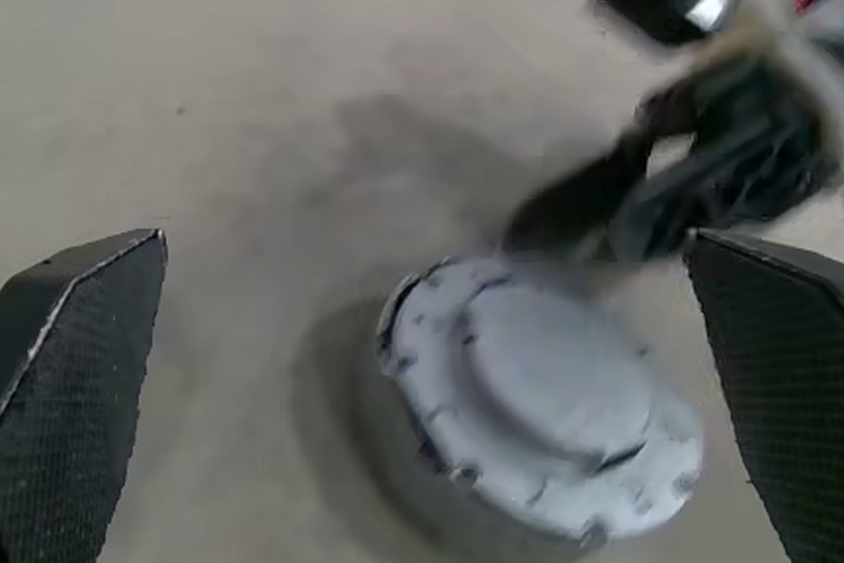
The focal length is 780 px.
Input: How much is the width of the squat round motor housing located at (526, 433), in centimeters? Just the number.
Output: 8.5
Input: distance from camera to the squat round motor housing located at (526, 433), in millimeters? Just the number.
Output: 186
